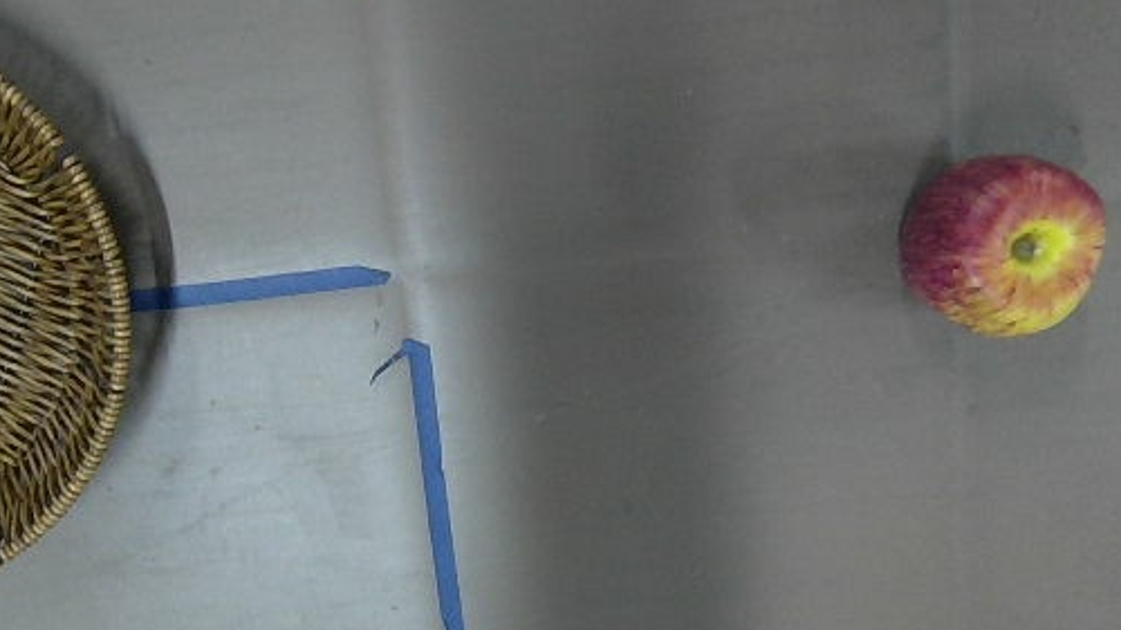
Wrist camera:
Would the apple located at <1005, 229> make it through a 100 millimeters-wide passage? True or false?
true
